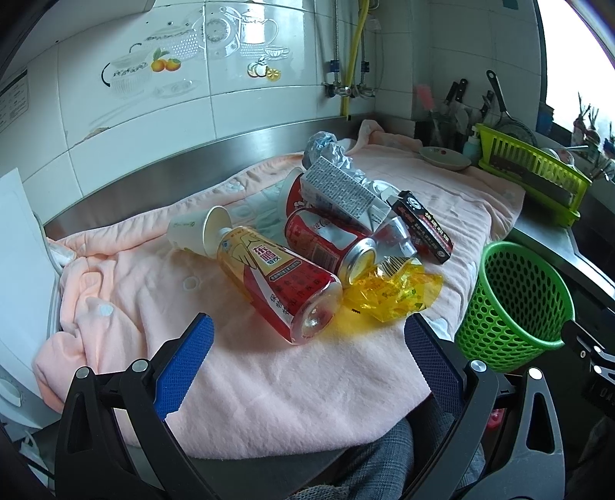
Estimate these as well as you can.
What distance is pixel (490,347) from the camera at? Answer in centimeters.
30.1 cm
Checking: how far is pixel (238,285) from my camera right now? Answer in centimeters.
23.6 cm
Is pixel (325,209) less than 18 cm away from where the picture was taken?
no
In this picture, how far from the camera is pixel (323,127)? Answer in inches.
25.3 in
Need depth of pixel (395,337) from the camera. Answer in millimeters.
219 mm
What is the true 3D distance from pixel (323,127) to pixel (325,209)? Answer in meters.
0.473 m
